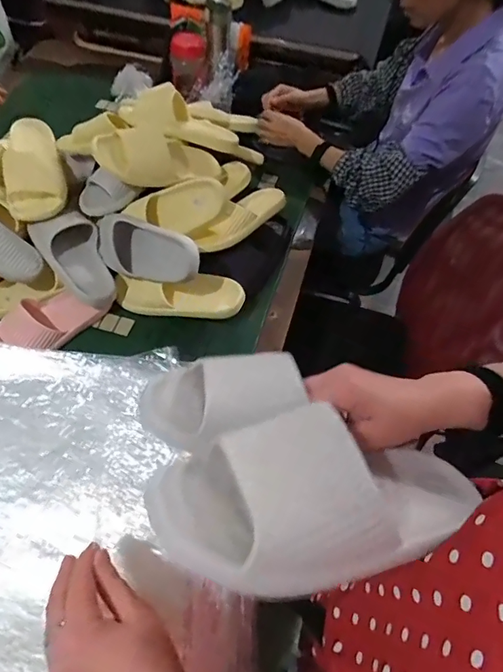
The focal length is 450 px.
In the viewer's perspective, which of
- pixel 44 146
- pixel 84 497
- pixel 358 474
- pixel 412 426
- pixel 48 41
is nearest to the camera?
pixel 358 474

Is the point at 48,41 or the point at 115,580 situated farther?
the point at 48,41

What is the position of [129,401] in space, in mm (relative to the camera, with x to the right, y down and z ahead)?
(-131, 71, 476)

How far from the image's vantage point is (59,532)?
16.26 inches

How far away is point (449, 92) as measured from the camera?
95.3 cm

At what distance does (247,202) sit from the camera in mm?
1052

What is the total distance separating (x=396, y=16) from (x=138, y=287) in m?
0.912

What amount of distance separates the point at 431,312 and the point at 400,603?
0.864 m

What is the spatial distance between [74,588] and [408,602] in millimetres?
246

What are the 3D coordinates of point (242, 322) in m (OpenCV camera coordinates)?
(-0.020, -0.029, 0.980)

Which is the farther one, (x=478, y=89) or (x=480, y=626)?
(x=478, y=89)

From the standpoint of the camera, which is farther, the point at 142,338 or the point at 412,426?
the point at 142,338

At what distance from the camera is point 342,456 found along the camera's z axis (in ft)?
0.993

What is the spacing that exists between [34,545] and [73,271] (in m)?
0.574

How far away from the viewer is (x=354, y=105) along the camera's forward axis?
4.467ft

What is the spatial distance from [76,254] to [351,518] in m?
0.786

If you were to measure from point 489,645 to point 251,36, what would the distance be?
162.3 cm

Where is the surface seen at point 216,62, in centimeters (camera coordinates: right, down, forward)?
(-10.1, -79.1, 132.1)

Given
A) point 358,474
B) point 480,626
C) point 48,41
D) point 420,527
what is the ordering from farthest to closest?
point 48,41 > point 420,527 > point 358,474 > point 480,626

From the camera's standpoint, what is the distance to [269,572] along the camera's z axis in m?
0.262

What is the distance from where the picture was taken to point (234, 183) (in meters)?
1.033

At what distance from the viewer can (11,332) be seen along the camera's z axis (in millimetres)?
824

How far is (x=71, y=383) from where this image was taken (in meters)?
0.487
